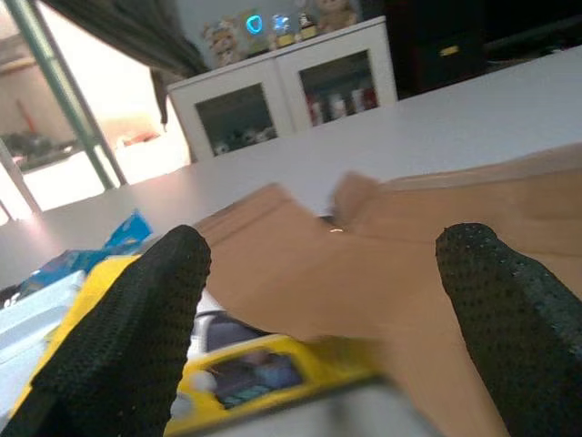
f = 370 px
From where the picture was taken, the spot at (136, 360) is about 6.2 cm away.
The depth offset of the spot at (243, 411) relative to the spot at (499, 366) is 9.5 cm.
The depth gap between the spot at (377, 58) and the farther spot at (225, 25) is 18.6 cm.
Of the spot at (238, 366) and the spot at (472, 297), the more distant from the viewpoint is the spot at (238, 366).
